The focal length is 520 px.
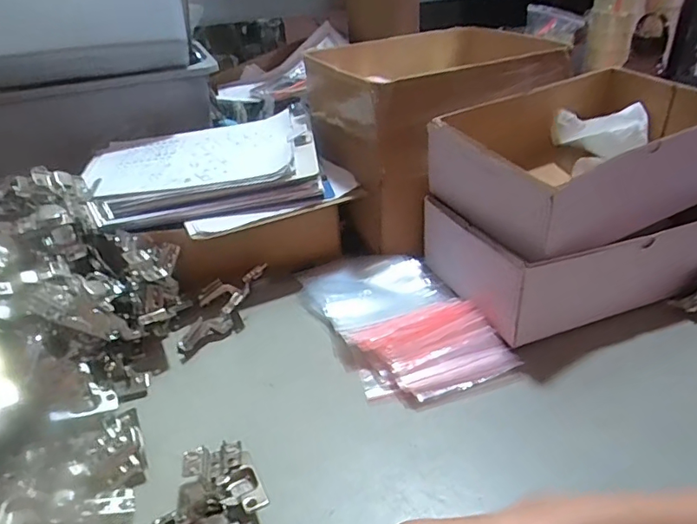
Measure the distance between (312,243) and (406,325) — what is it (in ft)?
0.643

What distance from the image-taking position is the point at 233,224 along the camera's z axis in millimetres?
633

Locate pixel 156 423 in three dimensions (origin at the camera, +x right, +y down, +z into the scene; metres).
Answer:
(-0.183, 0.154, 0.498)

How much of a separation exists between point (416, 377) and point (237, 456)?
0.183m

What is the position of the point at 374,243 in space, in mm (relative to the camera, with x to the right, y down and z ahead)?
(35, -25, 701)

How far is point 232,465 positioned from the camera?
1.401 ft

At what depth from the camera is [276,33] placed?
1216 millimetres

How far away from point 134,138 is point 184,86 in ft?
0.374

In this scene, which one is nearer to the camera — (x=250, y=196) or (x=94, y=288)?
(x=94, y=288)

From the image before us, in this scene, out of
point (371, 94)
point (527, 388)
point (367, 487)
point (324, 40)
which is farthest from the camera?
point (324, 40)

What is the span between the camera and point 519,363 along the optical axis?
1.739ft

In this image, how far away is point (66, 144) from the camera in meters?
0.807

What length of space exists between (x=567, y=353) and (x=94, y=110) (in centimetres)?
74.0

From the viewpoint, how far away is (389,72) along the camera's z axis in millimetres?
854

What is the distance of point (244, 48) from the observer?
125.9 cm

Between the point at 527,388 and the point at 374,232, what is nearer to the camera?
the point at 527,388

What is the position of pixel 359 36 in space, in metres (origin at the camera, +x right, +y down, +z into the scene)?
(0.021, -0.447, 1.035)

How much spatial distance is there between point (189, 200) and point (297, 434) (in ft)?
1.027

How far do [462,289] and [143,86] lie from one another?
56.3 centimetres

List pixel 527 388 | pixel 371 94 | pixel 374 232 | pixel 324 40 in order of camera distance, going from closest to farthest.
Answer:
pixel 527 388
pixel 371 94
pixel 374 232
pixel 324 40

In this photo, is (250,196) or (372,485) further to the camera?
(250,196)

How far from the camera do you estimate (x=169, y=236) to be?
2.024 feet

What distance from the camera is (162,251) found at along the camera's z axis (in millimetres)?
622
